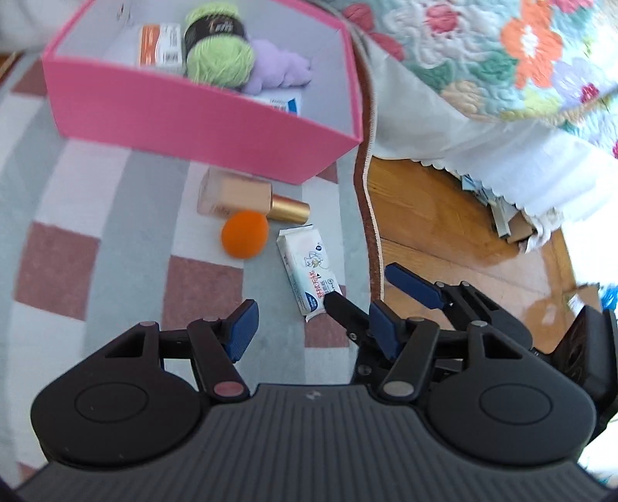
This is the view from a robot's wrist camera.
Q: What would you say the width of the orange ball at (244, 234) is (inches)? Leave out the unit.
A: 1.6
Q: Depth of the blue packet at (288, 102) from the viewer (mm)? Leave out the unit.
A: 325
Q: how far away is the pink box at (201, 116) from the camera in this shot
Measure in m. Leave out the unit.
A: 0.201
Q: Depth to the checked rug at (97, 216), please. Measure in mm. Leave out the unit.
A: 194
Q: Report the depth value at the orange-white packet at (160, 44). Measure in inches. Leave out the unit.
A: 9.2
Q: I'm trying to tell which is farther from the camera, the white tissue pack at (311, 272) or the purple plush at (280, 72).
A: purple plush
